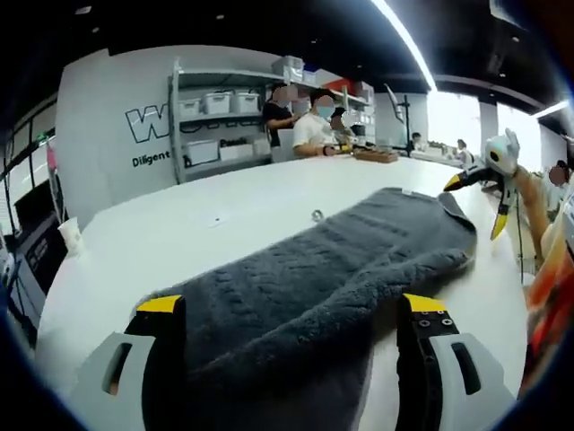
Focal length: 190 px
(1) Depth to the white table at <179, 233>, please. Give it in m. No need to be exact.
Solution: ~0.34 m.
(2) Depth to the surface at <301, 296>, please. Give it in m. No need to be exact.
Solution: ~0.19 m.
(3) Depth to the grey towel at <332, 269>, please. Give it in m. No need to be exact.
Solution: ~0.23 m.
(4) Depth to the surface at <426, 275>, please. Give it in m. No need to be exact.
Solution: ~0.14 m.
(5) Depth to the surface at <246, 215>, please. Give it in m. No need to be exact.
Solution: ~0.42 m.
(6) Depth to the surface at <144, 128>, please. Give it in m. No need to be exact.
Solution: ~1.70 m.
